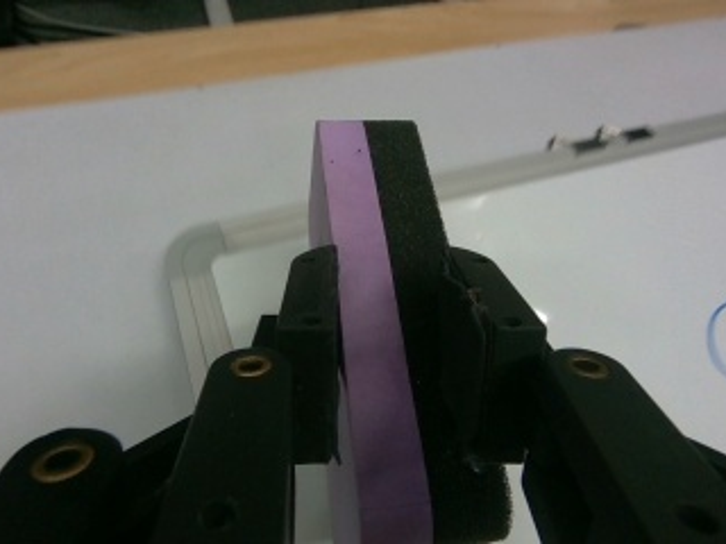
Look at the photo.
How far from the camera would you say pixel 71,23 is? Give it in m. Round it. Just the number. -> 1.32
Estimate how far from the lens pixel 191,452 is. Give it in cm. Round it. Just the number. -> 5
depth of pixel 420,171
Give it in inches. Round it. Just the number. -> 5
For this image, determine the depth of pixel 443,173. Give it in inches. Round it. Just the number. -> 9
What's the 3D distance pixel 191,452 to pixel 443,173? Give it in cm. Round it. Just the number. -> 21
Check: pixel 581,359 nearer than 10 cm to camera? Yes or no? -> yes
